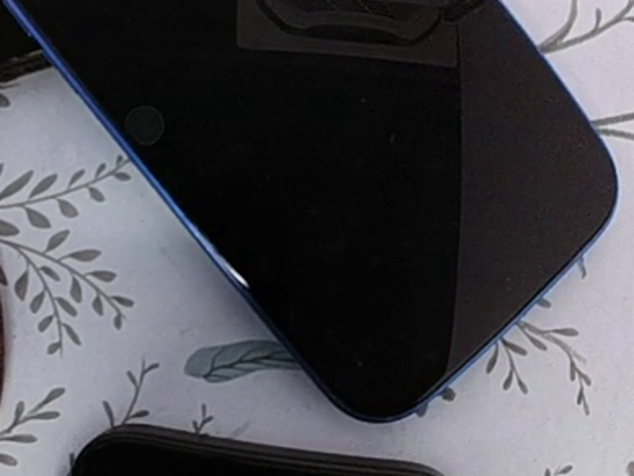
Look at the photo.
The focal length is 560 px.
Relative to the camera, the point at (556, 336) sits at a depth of four inches.
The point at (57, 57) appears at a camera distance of three inches.
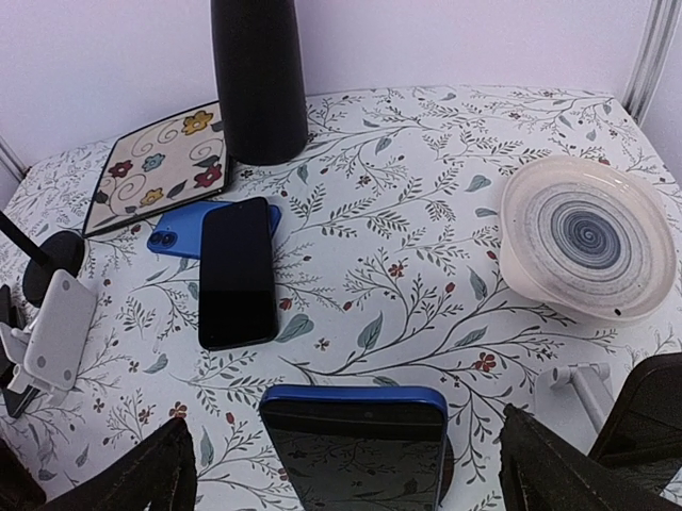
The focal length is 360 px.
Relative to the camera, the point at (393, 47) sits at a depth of seventeen inches.
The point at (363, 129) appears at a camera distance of seventeen inches.
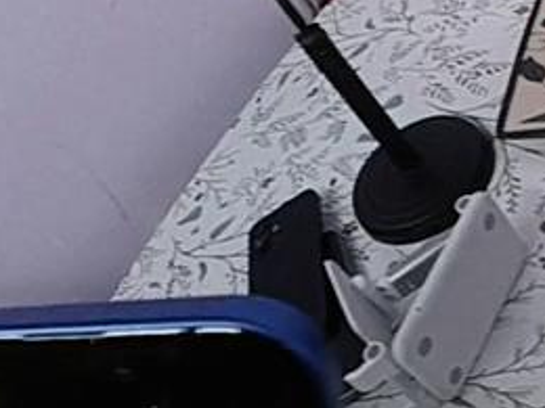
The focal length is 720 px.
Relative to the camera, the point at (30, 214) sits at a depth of twenty-nine inches.
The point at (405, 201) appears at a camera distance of nineteen inches.
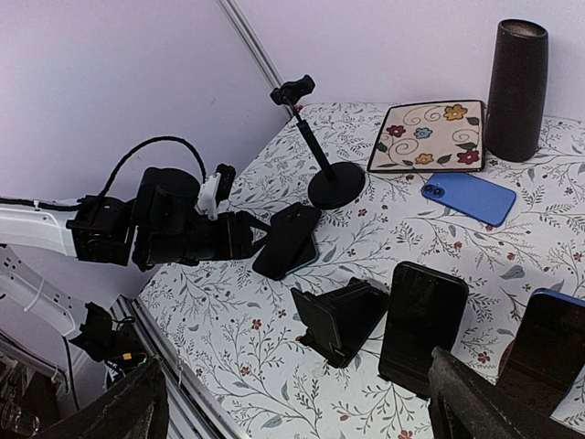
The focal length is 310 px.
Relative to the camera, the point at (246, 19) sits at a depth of twenty-nine inches.
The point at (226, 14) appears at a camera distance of twenty-eight inches.
